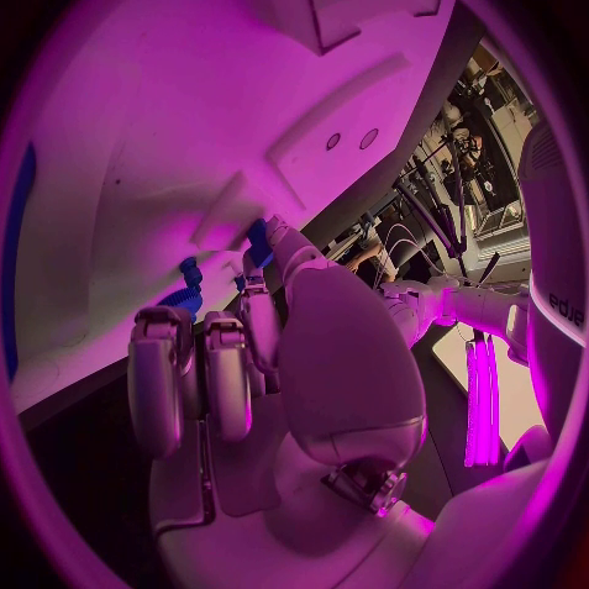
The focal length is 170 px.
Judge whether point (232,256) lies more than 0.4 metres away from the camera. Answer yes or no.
No.

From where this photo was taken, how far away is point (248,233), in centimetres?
12.8 centimetres.

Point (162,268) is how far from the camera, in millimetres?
93 millimetres.

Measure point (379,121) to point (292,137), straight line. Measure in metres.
0.087 metres.

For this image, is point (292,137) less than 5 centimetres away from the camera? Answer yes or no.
No.

